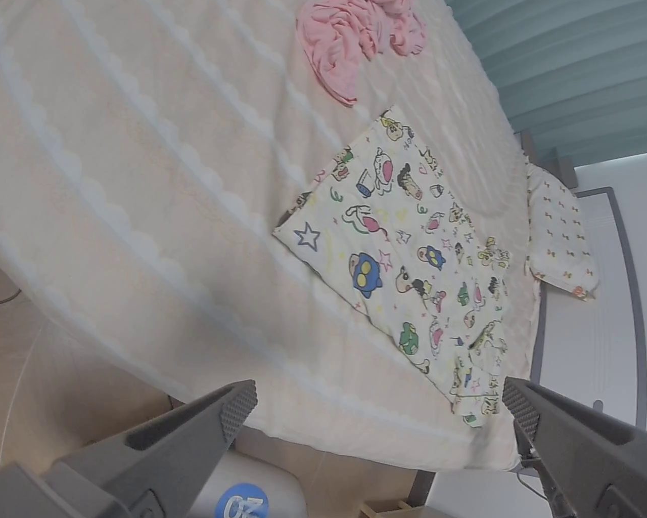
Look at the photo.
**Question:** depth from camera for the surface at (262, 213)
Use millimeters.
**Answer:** Around 244 millimeters.

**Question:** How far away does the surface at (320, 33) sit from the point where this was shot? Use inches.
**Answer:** Around 11.2 inches.

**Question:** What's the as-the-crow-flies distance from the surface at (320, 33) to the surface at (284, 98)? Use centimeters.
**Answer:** Around 12.5 centimeters.

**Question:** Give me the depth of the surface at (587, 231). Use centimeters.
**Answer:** Around 88.2 centimeters.

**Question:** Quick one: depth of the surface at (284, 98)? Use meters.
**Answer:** Around 0.270 meters.

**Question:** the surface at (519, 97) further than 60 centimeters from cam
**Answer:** Yes.

